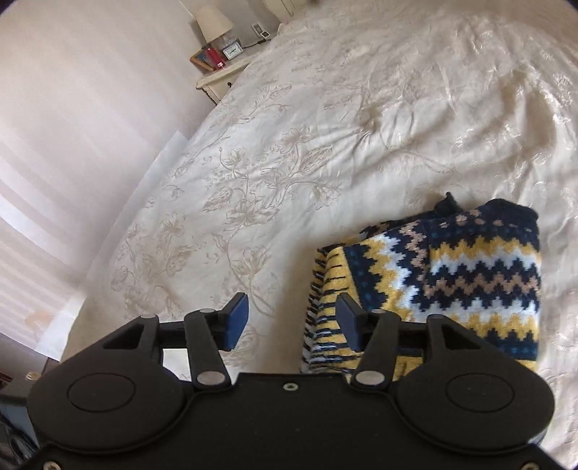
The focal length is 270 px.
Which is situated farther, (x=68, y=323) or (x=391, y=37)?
(x=68, y=323)

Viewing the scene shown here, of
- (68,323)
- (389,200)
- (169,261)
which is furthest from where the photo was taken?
(68,323)

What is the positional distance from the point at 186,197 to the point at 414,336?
0.473 meters

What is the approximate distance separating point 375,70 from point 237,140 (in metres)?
0.326

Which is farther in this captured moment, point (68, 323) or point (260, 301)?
point (68, 323)

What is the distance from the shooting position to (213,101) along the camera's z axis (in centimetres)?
153.7

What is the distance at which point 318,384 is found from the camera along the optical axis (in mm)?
56

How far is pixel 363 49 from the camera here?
53.5cm

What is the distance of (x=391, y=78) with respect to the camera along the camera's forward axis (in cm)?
42.3

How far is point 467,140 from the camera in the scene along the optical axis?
28.2 centimetres

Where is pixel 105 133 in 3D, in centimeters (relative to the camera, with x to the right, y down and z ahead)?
(-89.9, -50.5, 99.3)

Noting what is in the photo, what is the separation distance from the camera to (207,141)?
576mm

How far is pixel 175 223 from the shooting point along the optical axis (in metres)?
0.445

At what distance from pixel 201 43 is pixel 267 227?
172.5 cm

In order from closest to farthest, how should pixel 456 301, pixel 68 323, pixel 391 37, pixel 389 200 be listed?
pixel 456 301 → pixel 389 200 → pixel 391 37 → pixel 68 323

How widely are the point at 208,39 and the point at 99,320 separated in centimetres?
163.3

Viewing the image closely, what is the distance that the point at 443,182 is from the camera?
27.1 cm

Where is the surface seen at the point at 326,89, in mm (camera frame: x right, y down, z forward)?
(71, -305, 487)

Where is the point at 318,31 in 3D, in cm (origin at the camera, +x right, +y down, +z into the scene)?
(9.2, -72.3, 73.2)

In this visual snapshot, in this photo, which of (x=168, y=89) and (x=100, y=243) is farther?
(x=168, y=89)

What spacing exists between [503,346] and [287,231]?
0.270 meters

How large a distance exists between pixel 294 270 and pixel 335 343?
4.76 inches

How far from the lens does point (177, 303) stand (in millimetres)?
345
